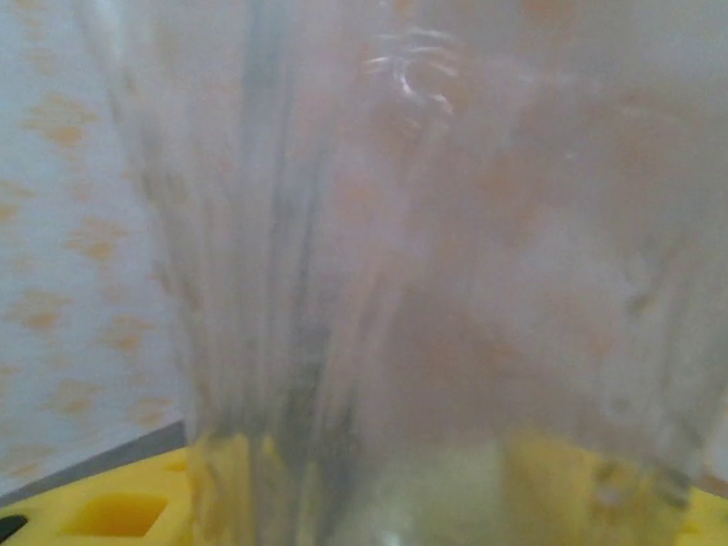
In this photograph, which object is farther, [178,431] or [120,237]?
[178,431]

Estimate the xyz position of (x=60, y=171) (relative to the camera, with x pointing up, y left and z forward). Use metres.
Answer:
(0.098, 0.294, 0.495)

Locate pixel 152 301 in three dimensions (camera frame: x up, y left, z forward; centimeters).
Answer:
(-3.3, 24.9, 60.5)

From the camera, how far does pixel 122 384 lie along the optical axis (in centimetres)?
62.8

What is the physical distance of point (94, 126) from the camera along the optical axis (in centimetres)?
49.5

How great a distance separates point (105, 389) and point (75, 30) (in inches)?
15.61

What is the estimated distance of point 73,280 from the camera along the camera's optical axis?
54.5 centimetres

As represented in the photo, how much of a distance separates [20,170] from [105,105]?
0.098 metres

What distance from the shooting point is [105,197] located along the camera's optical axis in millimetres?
528

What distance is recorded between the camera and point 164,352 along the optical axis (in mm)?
641

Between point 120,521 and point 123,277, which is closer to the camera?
point 120,521

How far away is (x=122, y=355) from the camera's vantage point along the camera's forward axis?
613mm

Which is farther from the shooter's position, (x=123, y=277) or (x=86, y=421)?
(x=86, y=421)

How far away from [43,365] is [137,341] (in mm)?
98

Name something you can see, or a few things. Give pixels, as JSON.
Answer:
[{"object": "see-through bottle", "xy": [435, 221]}]

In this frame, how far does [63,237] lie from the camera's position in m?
0.521

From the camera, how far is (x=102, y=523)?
72 millimetres

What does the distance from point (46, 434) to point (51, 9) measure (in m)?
0.457
